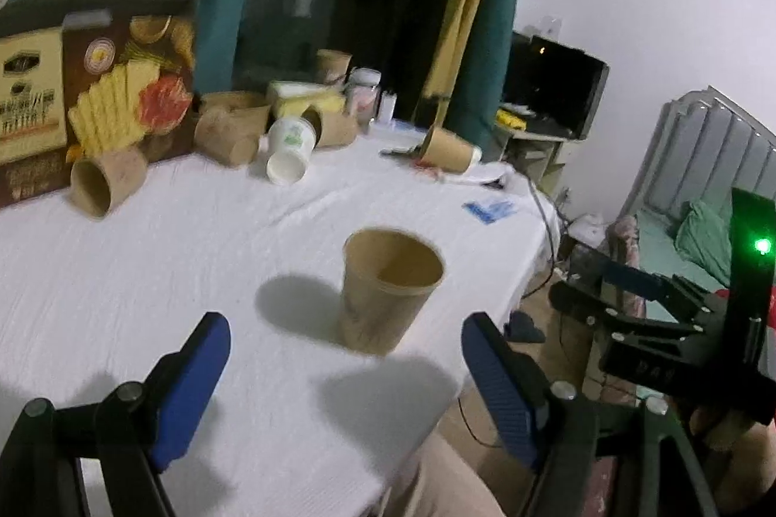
Determine whether the brown paper cup at (389, 290) is narrower than 79mm.

yes

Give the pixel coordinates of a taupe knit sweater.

taupe knit sweater not visible

Where in the image do you see a white tablecloth, and how far from the camera (in millimeters)?

(114, 290), 273mm

